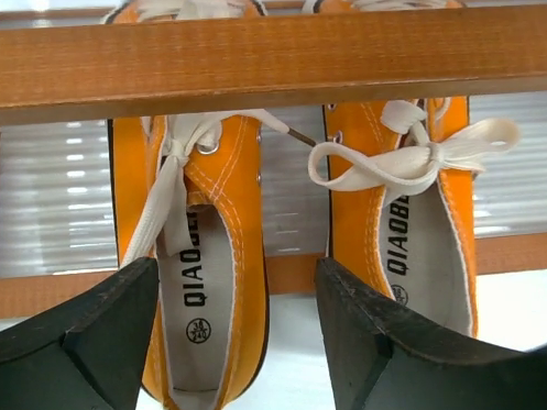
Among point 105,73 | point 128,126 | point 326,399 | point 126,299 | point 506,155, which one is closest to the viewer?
point 105,73

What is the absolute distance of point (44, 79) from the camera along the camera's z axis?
0.303ft

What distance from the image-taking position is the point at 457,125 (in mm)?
201

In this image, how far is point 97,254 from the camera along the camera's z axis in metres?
0.234

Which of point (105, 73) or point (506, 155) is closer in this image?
point (105, 73)

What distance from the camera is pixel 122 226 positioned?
0.181 m

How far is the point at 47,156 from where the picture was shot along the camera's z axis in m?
0.245

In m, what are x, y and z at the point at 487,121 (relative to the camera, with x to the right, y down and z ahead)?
(0.102, -0.040, 0.210)

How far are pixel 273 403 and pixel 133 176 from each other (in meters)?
0.139

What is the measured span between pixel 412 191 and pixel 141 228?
10.4 centimetres

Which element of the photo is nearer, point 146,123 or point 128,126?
point 146,123

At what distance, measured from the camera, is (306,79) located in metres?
0.099

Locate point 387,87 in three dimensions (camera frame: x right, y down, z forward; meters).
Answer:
(0.027, -0.027, 0.103)

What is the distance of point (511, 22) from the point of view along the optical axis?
107 mm

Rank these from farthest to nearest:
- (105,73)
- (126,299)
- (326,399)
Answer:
(326,399), (126,299), (105,73)

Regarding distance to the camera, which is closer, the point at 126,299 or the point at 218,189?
the point at 126,299

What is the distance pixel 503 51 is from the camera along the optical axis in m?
0.105

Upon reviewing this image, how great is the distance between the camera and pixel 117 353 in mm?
115

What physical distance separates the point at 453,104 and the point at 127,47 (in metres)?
0.155

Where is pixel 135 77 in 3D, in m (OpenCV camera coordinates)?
(-0.030, -0.028, 0.095)

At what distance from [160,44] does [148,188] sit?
0.079 m

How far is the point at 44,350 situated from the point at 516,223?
264mm

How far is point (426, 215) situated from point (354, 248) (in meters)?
0.042
